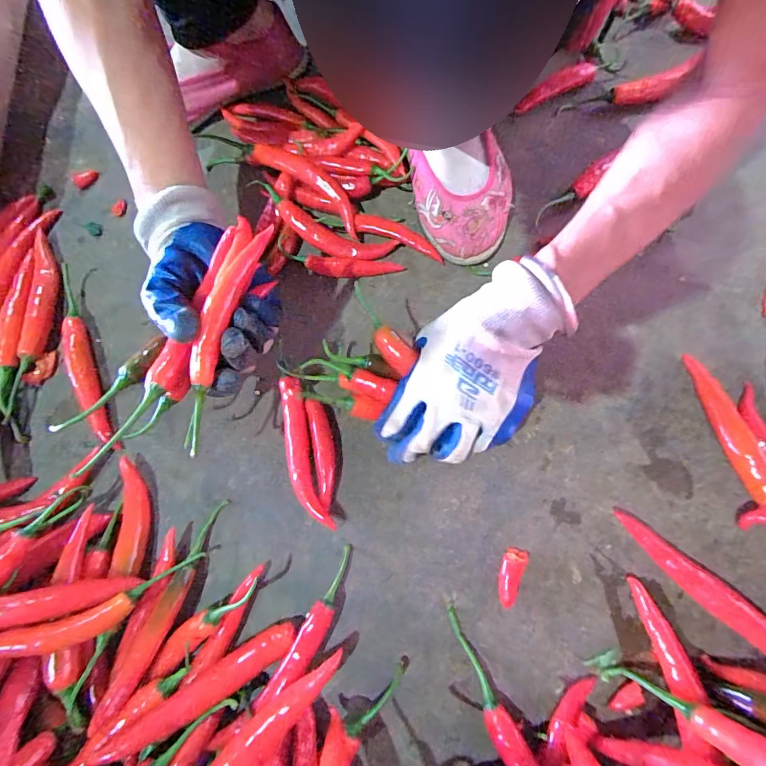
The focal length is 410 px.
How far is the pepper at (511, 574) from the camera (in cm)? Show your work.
Endpoints: (523, 549), (503, 608)
True span ≈ 4.8 cm
Apparent span = √((523 − 503)² + (608 − 549)²) = 62 px
Distance = focal length × true span / apparent span = 410 × 4.8 / 62 = 31.7 cm
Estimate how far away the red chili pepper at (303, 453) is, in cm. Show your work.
Endpoints: (282, 377), (321, 524)
True span ≈ 12.9 cm
Apparent span = √((321 − 282)² + (524 − 377)²) = 152 px
Distance = focal length × true span / apparent span = 410 × 12.9 / 152 = 34.8 cm
